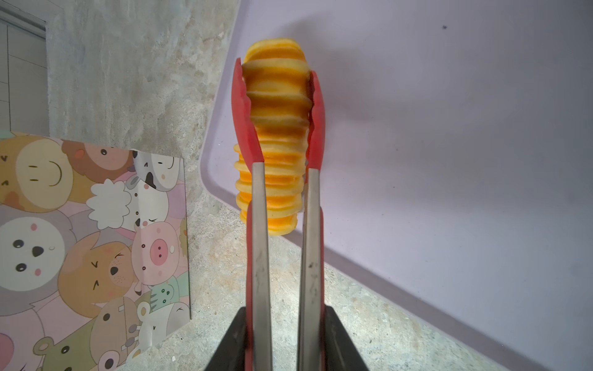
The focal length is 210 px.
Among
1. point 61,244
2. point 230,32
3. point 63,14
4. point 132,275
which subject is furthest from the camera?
point 63,14

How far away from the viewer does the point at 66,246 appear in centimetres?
17.5

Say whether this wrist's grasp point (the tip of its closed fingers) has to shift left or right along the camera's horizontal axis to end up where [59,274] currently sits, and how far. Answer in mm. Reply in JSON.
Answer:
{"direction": "left", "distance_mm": 184}

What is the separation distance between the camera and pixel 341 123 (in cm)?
18.4

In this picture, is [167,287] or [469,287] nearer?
[469,287]

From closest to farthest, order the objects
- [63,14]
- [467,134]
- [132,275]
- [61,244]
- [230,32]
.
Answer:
[467,134], [61,244], [132,275], [230,32], [63,14]

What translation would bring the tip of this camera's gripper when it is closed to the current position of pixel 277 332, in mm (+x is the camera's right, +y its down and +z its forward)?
(-8, 82, 130)

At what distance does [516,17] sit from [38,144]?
0.353 m

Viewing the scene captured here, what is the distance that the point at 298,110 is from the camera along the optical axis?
0.128 meters

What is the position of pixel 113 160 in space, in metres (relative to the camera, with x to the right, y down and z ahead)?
(-0.173, -0.038, 0.210)

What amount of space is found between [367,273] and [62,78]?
2.174ft

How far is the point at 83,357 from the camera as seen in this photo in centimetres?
18.3

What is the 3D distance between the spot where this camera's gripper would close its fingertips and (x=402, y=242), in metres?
0.121

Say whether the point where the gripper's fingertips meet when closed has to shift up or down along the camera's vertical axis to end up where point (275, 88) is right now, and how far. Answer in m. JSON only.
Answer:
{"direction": "up", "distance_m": 0.114}

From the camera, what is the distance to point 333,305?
19.7cm

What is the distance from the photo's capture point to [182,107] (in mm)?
280

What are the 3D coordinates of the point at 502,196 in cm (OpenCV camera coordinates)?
(14.7, -0.3, 14.0)

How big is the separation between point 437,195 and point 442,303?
2.99 inches

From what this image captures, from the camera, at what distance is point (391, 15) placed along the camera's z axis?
0.544 feet

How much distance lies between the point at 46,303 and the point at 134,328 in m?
0.082

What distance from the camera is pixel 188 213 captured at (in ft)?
0.917

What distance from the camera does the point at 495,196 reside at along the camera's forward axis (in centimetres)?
14.2

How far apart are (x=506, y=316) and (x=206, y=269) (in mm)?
283

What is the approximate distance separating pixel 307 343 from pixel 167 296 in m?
0.246

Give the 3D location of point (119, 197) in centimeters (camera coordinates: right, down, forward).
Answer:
(-16.8, -0.4, 21.2)

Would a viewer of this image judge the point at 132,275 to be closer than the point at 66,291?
No

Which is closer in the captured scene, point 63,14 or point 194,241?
point 194,241
